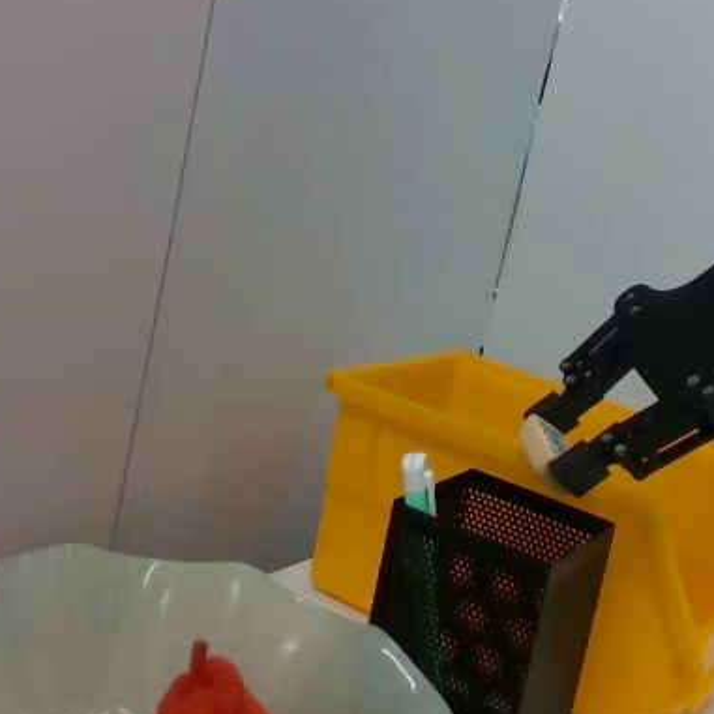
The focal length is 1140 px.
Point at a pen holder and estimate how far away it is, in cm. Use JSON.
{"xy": [488, 583], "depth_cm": 43.1}
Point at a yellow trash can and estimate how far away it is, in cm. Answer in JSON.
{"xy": [643, 662], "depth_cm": 50.6}
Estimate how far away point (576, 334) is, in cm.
90.4
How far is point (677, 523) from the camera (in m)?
0.622
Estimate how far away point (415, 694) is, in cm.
42.6
